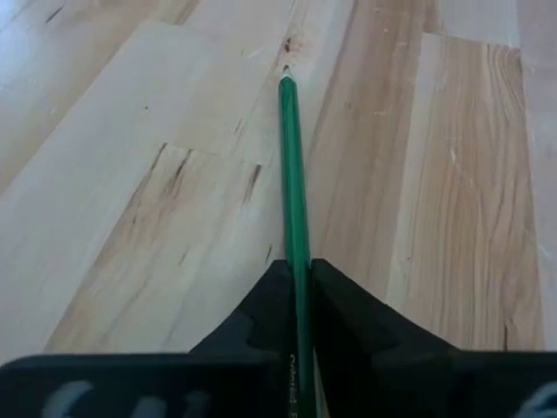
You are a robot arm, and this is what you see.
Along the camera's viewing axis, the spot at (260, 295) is 0.081 m out.
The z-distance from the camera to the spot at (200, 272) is 0.104 m.
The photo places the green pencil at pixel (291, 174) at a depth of 0.116 m.
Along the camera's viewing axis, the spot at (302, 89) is 0.137 m out.
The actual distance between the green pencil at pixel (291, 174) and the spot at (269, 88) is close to 0.040 m.
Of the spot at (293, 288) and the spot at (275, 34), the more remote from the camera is the spot at (275, 34).
